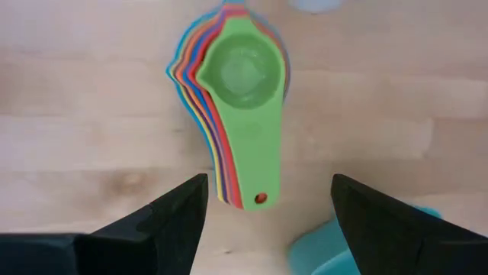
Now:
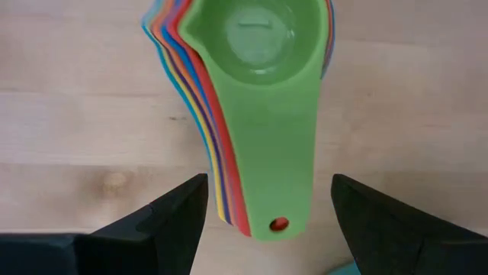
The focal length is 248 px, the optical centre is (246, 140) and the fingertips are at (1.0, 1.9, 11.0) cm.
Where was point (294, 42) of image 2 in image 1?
[263, 81]
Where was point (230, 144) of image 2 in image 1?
[230, 149]
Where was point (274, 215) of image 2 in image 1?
[258, 191]
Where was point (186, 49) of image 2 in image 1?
[200, 88]
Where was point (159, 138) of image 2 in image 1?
[166, 146]
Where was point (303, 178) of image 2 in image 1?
[274, 168]
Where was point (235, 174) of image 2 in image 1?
[232, 169]
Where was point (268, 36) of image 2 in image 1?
[248, 77]
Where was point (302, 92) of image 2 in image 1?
[269, 112]
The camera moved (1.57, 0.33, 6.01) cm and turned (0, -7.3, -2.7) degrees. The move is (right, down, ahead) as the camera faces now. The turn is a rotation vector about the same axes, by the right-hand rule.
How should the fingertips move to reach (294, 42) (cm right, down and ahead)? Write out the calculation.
Match in image 1: (263, 81)
Lens distortion: small
With the camera's turn undone = (263, 81) rotated by (0, 7.3, 2.7) degrees = (298, 82)
Parallax in y = 82 - 42 = 40 px
Pixels from centre = 82 - 140 = -58 px
Depth = (focal length · move down - pixels from centre · move ahead) / parallax = (248 · 0.33 - (-58) · 6.01) / 40 = (81.84 - (-348.58)) / 40 = 430.42 / 40 = 10.8 cm
Right of the camera = (x - centre x) · depth / focal length = (294 - 246) · 10.8 / 248 = 2.1 cm
Down from the camera = (y - centre y) · depth / focal length = (42 - 140) · 10.8 / 248 = -4.3 cm
Offset = (right, down, depth) - fingertips = (2.1, -4.3, 10.8) - (1.0, 1.9, 11.0) = (1.1, -6.2, -0.2) cm
Between the fingers? no
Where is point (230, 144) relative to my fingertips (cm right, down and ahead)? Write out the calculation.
Match in image 1: (230, 149)
Lens distortion: small
With the camera's turn undone = (230, 149) rotated by (0, 7.3, 2.7) degrees = (261, 149)
Parallax in x = 261 - 230 = 31 px
Pixels from centre = 261 - 246 = 15 px
Depth = (focal length · move right - pixels from centre · move ahead) / parallax = (248 · 1.57 - 15 · 6.01) / 31 = (389.36 - 90.15) / 31 = 299.21 / 31 = 9.7 cm
Right of the camera = (x - centre x) · depth / focal length = (230 - 246) · 9.7 / 248 = -0.6 cm
Down from the camera = (y - centre y) · depth / focal length = (144 - 140) · 9.7 / 248 = 0.2 cm
Offset = (right, down, depth) - fingertips = (-0.6, 0.2, 9.7) - (1.0, 1.9, 11.0) = (-1.6, -1.7, -1.3) cm
Between the fingers? no
